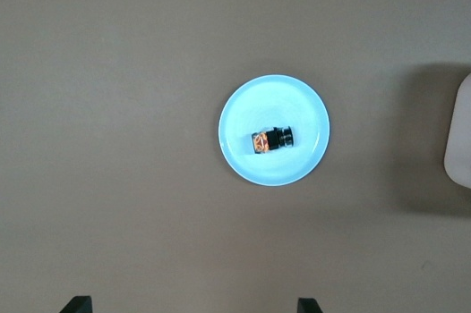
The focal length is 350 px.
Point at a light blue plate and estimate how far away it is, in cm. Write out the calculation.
Location: (269, 102)
Endpoints: (218, 130), (329, 130)
Span in pixels = 329 − 218 = 111 px
Physical span ≈ 18.6 cm
Distance = focal length × physical span / span in pixels = 350 × 18.6 / 111 = 58.6 cm
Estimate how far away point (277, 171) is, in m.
0.608
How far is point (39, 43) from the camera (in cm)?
59.5
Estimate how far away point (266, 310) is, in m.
0.665
